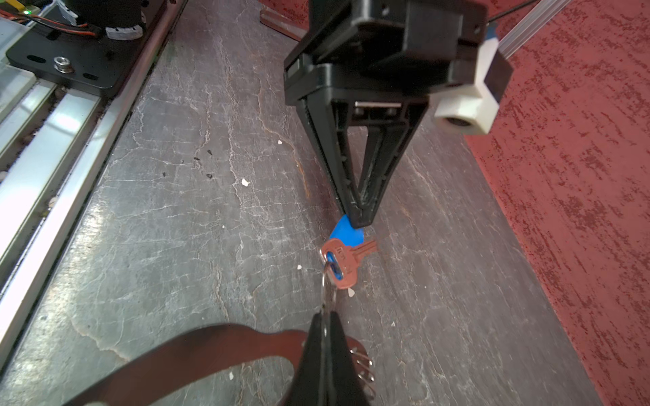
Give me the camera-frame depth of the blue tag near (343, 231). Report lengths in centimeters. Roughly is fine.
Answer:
Roughly 15 cm.
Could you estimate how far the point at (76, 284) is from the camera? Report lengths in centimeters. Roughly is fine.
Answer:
Roughly 15 cm.
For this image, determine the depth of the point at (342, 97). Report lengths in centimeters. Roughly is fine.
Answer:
Roughly 11 cm.
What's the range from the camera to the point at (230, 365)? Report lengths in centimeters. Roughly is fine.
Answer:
Roughly 17 cm.
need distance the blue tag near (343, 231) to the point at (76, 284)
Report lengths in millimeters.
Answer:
Roughly 179 mm.
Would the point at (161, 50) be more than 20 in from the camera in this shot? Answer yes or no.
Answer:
No.
